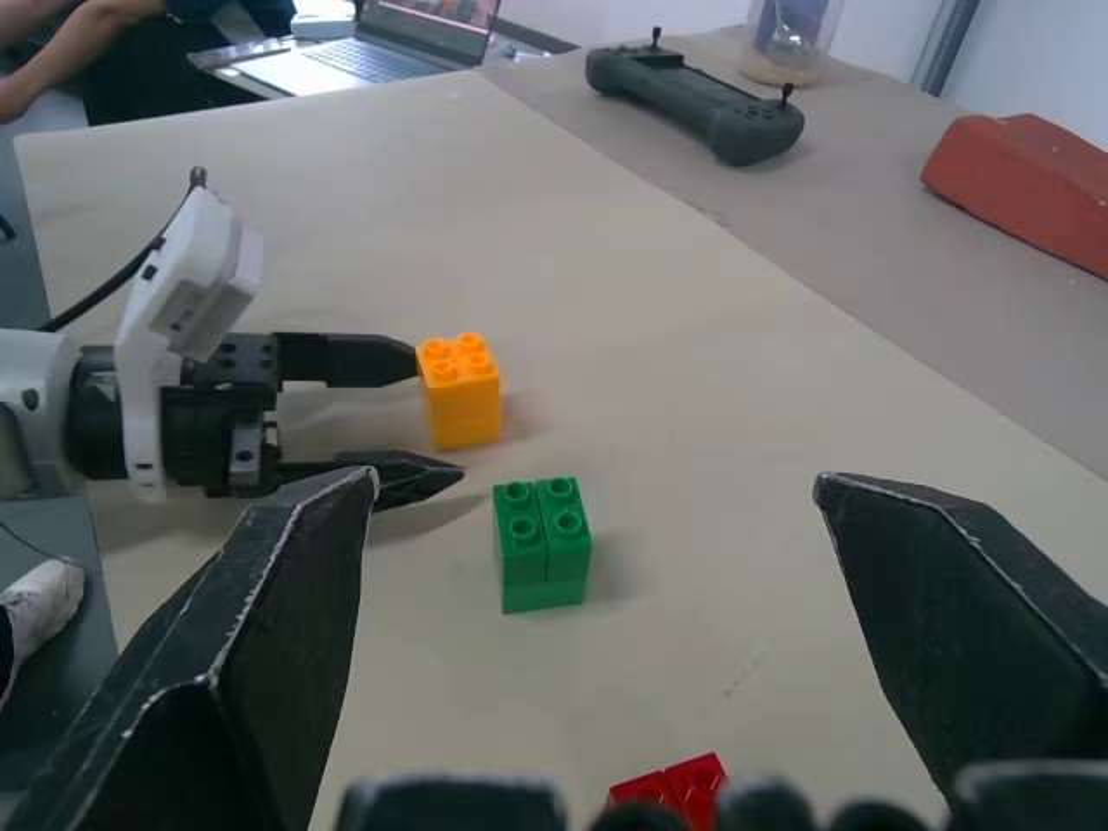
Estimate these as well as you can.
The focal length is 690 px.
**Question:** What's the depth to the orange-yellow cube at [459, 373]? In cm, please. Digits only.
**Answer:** 29

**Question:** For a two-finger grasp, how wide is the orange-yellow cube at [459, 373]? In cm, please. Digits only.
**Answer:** 3

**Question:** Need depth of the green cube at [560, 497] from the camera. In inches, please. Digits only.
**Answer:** 9

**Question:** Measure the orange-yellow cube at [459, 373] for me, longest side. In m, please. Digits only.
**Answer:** 0.04

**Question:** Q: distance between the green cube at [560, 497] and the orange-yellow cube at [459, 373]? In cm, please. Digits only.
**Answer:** 8

